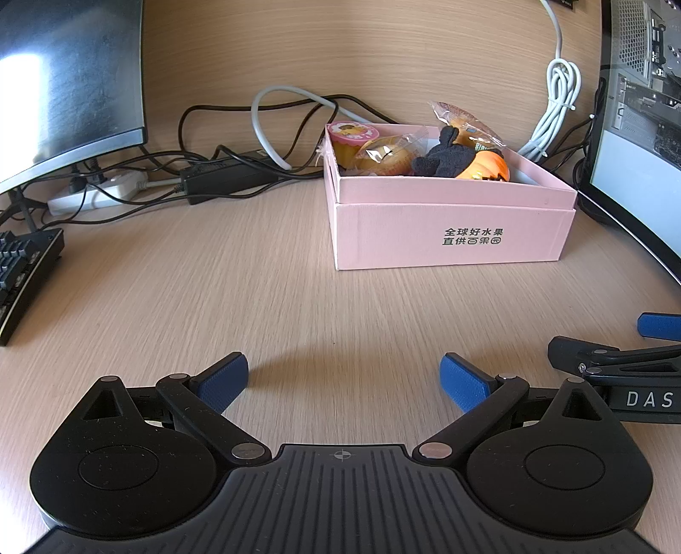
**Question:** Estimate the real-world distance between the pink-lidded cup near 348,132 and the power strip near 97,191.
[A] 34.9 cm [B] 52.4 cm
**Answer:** [A] 34.9 cm

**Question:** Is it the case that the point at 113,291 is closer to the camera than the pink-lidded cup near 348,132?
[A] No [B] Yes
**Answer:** [B] Yes

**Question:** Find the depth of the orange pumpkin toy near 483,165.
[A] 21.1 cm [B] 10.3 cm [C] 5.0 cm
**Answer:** [A] 21.1 cm

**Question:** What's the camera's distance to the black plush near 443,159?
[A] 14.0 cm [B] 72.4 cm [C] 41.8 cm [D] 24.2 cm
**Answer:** [D] 24.2 cm

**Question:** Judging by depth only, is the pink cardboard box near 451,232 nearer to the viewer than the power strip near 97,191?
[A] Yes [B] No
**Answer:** [A] Yes

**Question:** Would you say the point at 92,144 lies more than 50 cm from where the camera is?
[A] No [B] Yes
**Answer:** [A] No

